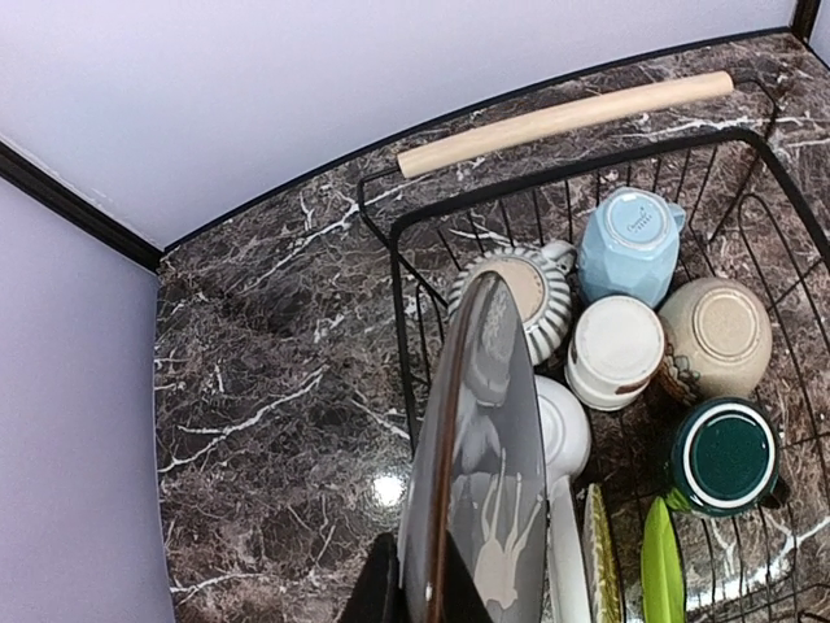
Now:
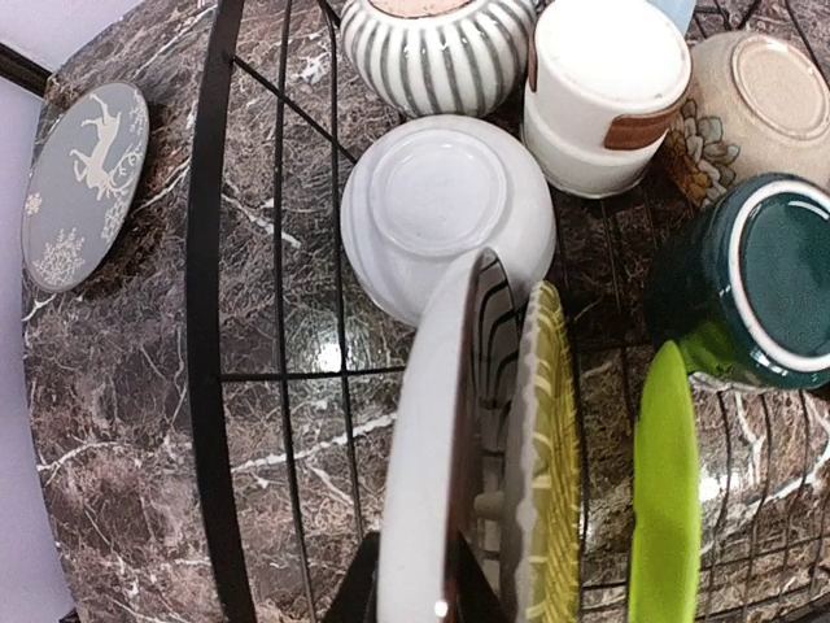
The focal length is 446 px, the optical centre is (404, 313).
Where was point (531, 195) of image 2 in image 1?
[575, 428]
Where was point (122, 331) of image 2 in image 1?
[270, 493]
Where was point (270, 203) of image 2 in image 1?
[393, 411]
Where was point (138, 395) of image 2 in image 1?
[285, 540]
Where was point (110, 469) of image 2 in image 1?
[254, 593]
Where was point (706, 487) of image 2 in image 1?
[695, 580]
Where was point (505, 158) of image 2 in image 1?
[559, 407]
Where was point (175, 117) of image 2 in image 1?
[303, 331]
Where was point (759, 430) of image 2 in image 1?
[730, 539]
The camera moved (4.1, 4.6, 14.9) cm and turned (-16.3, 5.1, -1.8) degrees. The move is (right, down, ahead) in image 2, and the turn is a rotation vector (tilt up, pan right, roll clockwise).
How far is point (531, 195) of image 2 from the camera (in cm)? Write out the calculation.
Match in image 1: (575, 428)
Lens distortion: too large to triangulate
Depth: about 17.9 cm
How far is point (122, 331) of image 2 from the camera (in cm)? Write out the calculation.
Match in image 1: (270, 493)
Lens distortion: too large to triangulate
Depth: about 31.6 cm
